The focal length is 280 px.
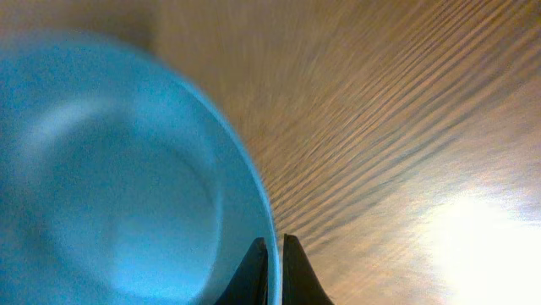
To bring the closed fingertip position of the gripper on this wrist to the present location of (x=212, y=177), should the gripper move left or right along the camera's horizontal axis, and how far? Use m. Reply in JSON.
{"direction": "left", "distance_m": 0.033}

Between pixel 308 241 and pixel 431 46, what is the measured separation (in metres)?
0.13

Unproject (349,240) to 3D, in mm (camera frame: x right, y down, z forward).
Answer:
(46, 50, 154)

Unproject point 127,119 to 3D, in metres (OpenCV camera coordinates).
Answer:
(-0.086, -0.020, 0.167)

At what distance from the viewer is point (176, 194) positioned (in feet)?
0.55

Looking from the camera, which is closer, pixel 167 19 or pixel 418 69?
pixel 418 69

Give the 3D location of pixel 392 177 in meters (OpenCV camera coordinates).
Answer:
(0.069, 0.014, 0.151)

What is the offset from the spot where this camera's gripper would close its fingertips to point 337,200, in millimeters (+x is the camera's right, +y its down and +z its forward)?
(40, -7, 61)

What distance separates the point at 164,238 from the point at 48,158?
0.09 meters

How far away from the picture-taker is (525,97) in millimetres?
141

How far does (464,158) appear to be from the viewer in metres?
0.14

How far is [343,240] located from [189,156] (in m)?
0.10

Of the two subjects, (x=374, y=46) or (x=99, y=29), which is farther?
(x=99, y=29)

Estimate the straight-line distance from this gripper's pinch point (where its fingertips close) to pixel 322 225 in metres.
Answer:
0.07

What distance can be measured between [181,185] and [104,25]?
11.5 centimetres

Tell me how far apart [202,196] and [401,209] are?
0.373 feet

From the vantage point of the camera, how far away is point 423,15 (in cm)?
14.8

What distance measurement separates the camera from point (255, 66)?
0.16 m

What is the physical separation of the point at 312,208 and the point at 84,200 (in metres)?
0.14

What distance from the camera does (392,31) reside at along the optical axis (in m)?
0.15

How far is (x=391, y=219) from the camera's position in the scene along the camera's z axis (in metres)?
0.15

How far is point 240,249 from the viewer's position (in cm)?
15.7

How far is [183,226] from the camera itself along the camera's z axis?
16.5 cm

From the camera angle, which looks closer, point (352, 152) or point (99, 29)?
point (352, 152)

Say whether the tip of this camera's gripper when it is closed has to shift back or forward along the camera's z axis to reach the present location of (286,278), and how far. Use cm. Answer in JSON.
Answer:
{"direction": "back", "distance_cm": 2.9}
